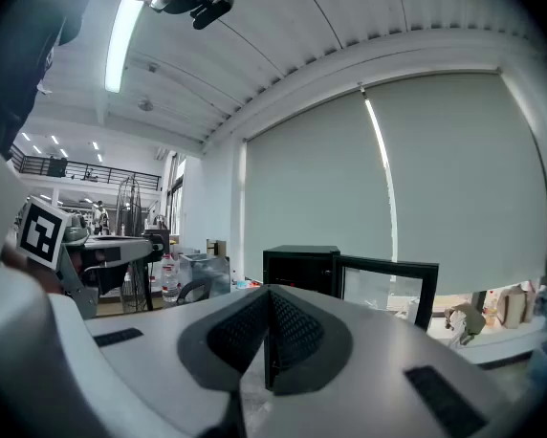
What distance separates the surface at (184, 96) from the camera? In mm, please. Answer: 1502 mm
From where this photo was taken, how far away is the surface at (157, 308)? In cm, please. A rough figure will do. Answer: 145 cm
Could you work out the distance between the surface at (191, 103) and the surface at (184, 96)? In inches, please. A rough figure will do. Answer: 7 in
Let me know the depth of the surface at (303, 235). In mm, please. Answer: 1523 mm
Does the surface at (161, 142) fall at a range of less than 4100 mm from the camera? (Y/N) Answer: Y
